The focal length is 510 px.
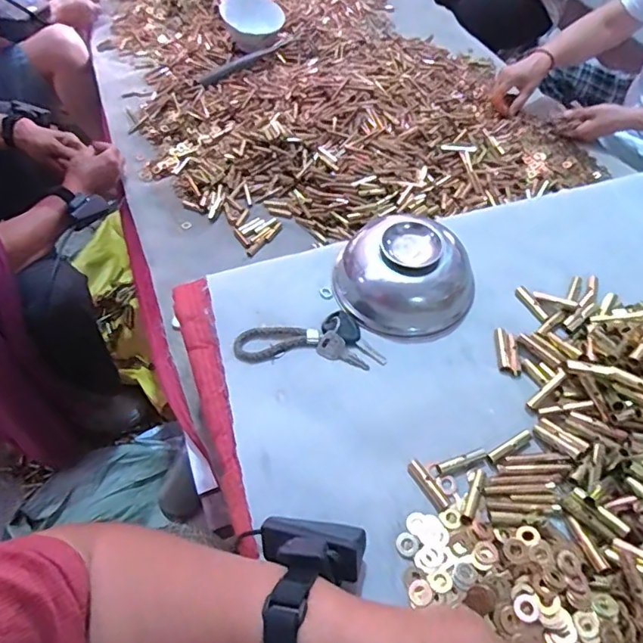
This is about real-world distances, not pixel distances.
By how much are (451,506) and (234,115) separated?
88.6cm

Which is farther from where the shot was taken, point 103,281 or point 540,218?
point 103,281

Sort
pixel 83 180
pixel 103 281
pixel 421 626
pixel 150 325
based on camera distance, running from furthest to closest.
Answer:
pixel 103 281 → pixel 83 180 → pixel 150 325 → pixel 421 626

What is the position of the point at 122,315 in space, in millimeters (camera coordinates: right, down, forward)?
(-449, -13, 1147)

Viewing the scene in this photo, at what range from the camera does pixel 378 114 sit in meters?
0.951

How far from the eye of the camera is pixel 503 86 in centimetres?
101.7

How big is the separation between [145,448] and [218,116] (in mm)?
674

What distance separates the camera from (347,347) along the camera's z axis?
0.477m

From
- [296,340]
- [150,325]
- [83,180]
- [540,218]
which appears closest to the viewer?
[296,340]

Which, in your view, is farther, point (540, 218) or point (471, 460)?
point (540, 218)

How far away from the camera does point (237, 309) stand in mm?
501

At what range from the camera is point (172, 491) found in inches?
37.12

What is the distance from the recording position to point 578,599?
343 millimetres

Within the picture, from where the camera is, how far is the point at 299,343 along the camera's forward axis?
47.4 centimetres

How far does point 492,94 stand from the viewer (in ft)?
3.403

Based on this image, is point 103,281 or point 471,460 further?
point 103,281

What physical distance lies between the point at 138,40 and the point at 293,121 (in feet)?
1.904

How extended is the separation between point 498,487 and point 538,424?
2.78 inches

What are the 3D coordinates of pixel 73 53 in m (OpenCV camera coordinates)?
(-0.574, -0.621, 1.175)

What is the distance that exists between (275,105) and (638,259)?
0.727 m

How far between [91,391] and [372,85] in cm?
80.4

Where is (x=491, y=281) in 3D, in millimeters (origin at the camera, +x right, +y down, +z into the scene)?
(178, -42, 530)

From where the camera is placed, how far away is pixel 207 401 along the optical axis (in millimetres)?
457
